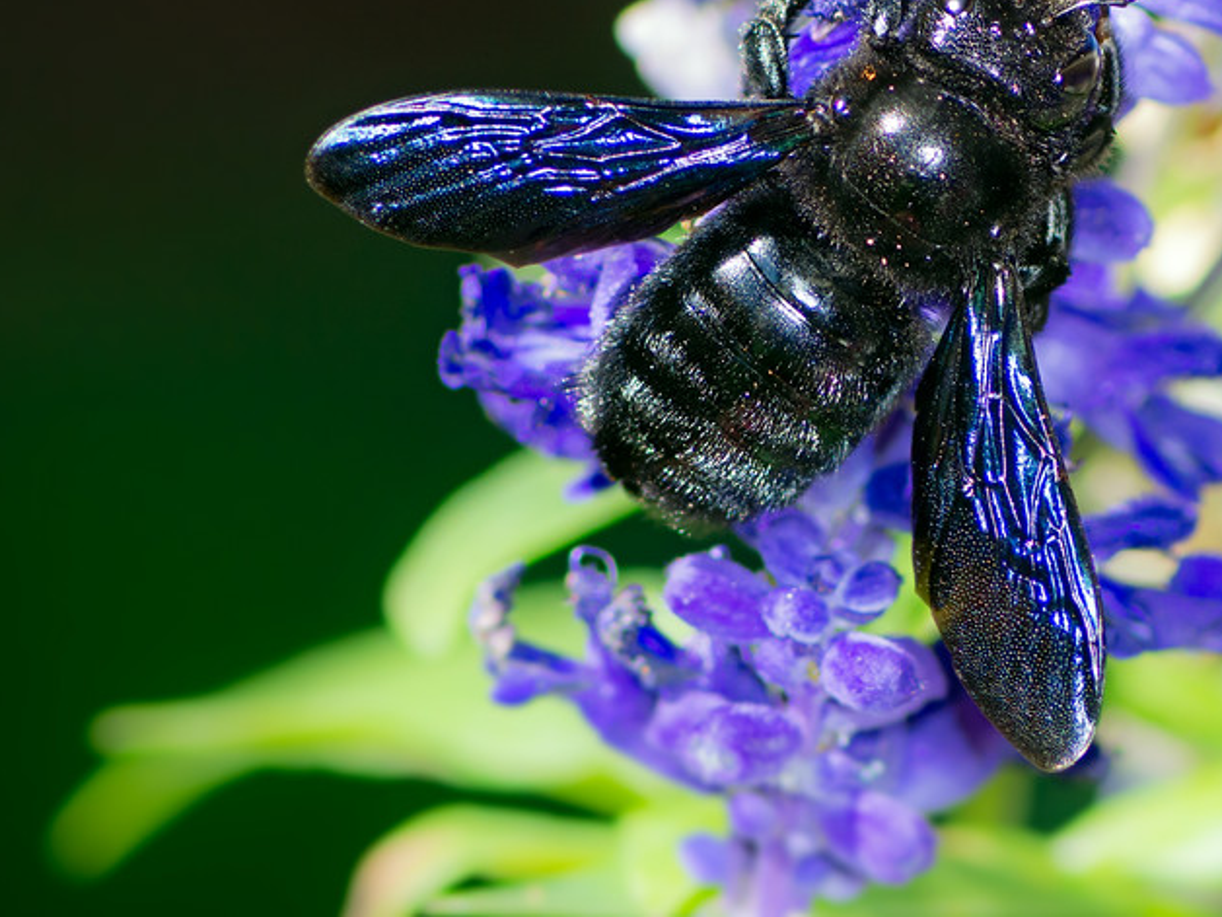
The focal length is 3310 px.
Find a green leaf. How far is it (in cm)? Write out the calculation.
Location: (337, 734)
Edge pixels: (80, 787), (571, 707)
Apparent size = sqrt((571 - 80)^2 + (787 - 707)^2) = 497 px
Physical size ≈ 1.9 cm
Distance from the camera = focal length * physical size / apparent size = 3310 * 1.9 / 497 = 12.7 cm
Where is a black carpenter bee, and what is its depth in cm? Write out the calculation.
Location: (826, 279)
Edge pixels: (419, 98), (1100, 610)
Apparent size = sqrt((1100 - 419)^2 + (610 - 98)^2) = 852 px
Physical size ≈ 2.7 cm
Distance from the camera = focal length * physical size / apparent size = 3310 * 2.7 / 852 = 10.5 cm
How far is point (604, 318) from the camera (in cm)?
10.7
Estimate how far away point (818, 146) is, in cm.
11.0
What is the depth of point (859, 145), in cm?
10.7
